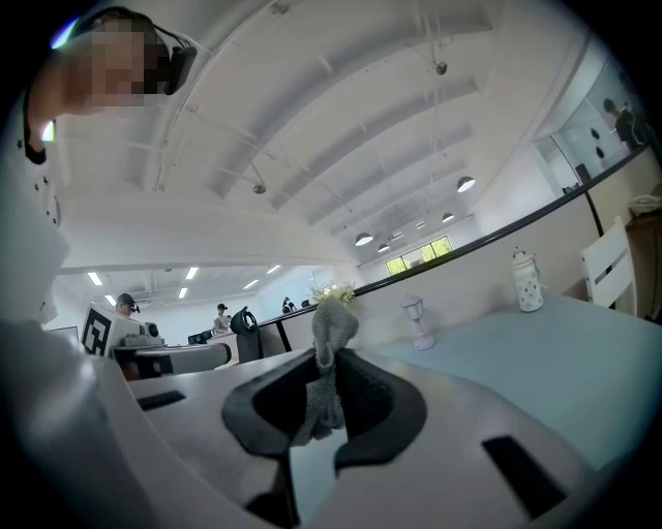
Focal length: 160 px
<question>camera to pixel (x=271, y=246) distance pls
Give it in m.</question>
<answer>3.353</answer>
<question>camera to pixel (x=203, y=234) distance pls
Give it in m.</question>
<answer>2.250</answer>
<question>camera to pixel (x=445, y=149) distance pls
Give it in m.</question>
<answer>2.860</answer>
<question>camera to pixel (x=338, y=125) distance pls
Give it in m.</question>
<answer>2.186</answer>
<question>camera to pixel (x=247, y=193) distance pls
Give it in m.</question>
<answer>2.794</answer>
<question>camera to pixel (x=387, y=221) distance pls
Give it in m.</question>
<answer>5.430</answer>
